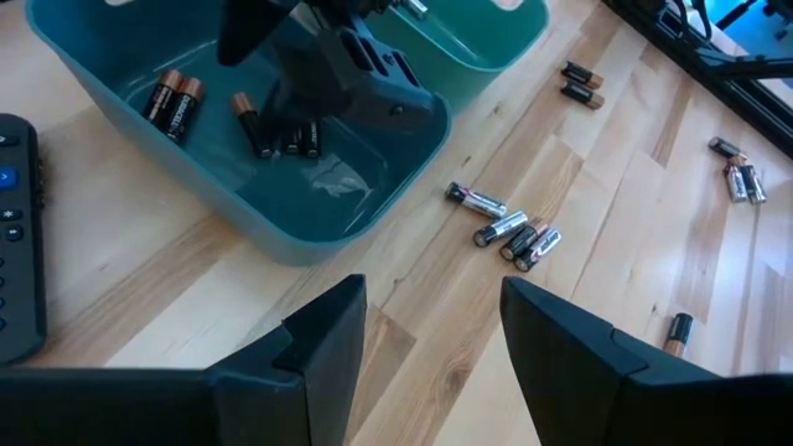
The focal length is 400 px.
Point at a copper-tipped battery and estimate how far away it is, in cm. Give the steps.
Position in the image: (574, 72)
Endpoints: (562, 66), (601, 85)
Span in pixels = √((601 − 562)² + (85 − 66)²) = 43 px
Real span ≈ 5.1 cm
Distance from the camera = focal length × real span ÷ span in pixels = 400 × 5.1 ÷ 43 = 47.4 cm
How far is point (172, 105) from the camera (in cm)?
26.2
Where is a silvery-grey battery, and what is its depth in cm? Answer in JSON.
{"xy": [508, 224], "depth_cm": 31.9}
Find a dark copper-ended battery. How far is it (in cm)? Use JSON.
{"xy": [191, 88], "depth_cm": 27.0}
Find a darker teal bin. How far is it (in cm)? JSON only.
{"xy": [304, 203], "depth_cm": 27.6}
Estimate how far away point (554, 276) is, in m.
0.33
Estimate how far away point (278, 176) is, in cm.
27.8
